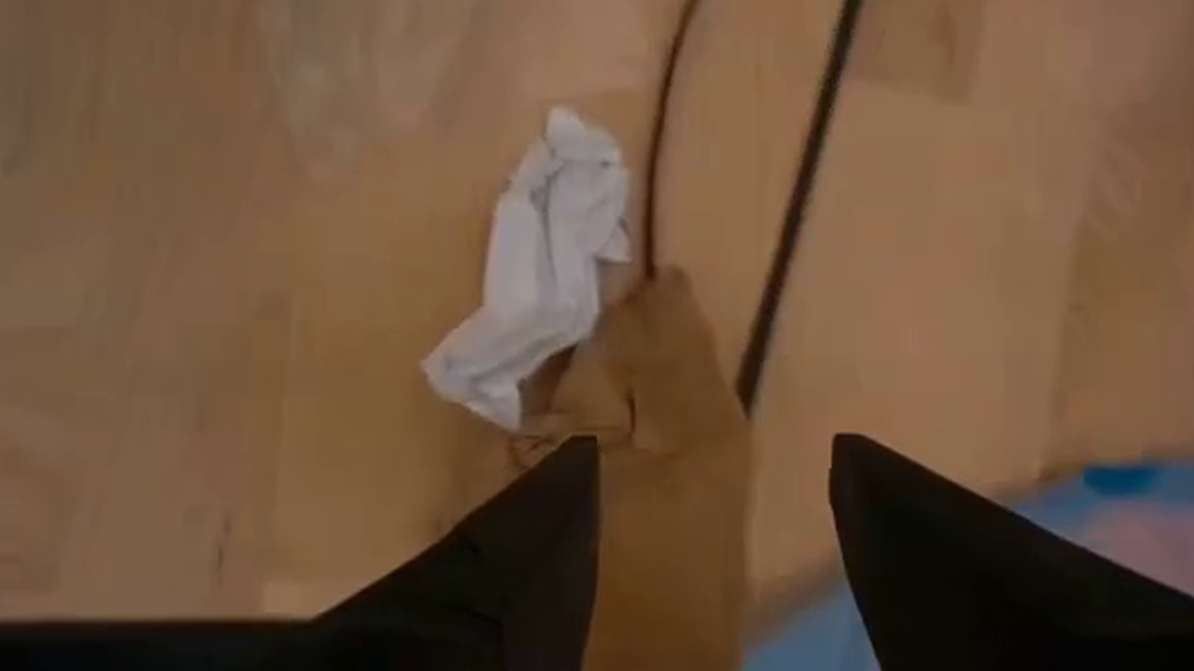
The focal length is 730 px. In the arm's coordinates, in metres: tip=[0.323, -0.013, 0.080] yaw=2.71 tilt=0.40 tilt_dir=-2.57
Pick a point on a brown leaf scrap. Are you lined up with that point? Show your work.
Brown leaf scrap: pixel (663, 415)
Spot straight below the gripper: (633, 414)
Error right in the picture ≈ 0.008 m
Error up in the picture ≈ 0.000 m
Picture right, in the arm's axes = (cos(yaw), sin(yaw)) = (cos(2.71), sin(2.71)) = (-0.908, 0.418)
Picture up, in the arm's axes = (-sin(yaw), cos(yaw)) = (-0.418, -0.908)
Move = error right · picture right + error up · picture up = 0.008 · (-0.908, 0.418) + 0.000 · (-0.418, -0.908) = (-0.007, 0.003) m
Goal = tip + move = (0.323, -0.013) + (-0.007, 0.003) = (0.316, -0.010) m
Length of the move = √((-0.007)² + 0.003²) = 0.008 m
Lined up (within 0.02 m)? 0.008 < 0.02, so yes
